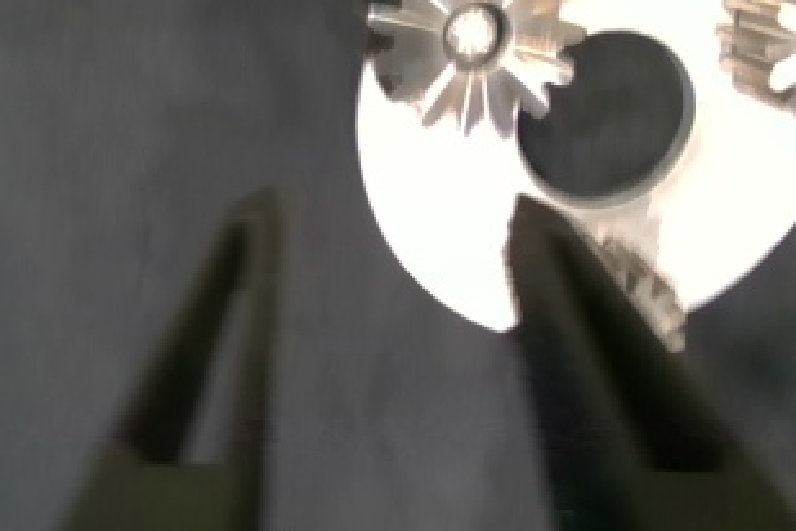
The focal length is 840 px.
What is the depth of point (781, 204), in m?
0.242
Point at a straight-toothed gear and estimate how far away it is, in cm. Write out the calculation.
Pixel: (480, 34)
Edges: (368, 14), (578, 40)
Size in the image = √((578 - 368)² + (40 - 14)²) = 212 px
Actual size ≈ 4.9 cm
Distance = focal length · actual size / size in the image = 840 · 4.9 / 212 = 19.4 cm
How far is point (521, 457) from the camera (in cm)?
28.1
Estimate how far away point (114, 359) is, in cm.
25.8
